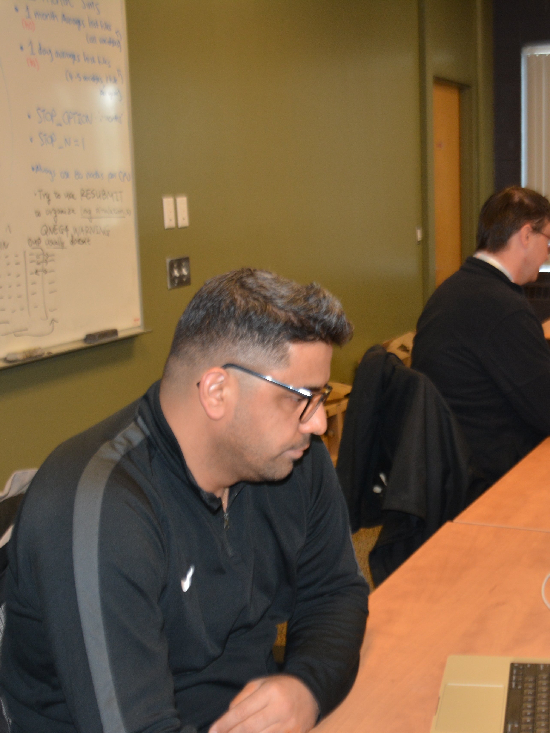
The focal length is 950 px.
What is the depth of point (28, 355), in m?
2.836
